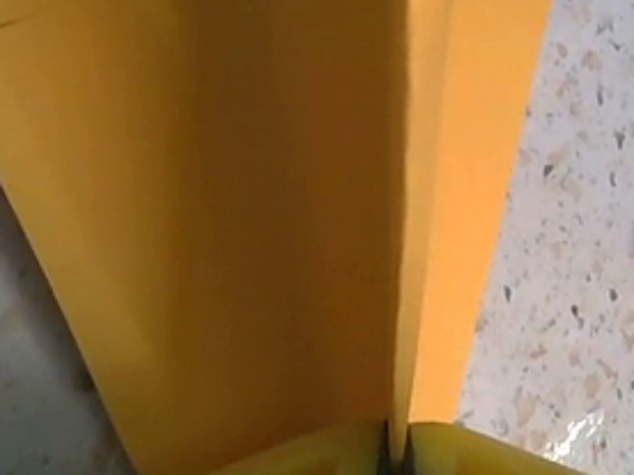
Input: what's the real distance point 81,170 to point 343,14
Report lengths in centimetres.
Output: ~3 centimetres.
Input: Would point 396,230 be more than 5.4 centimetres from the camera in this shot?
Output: Yes.
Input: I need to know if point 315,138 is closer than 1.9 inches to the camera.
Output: No.
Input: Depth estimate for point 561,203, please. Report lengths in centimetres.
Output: ~12 centimetres.
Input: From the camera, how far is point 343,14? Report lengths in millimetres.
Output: ~92 millimetres.
